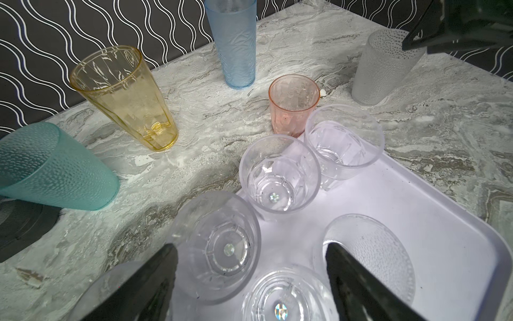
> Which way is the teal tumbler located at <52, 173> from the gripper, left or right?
left
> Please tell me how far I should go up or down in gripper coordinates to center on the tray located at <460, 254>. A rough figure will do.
down: 11 centimetres
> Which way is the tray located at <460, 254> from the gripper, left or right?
right
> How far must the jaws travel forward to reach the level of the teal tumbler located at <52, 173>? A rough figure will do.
approx. 10 centimetres
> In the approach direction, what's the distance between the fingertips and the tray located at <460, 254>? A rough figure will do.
approx. 8 centimetres
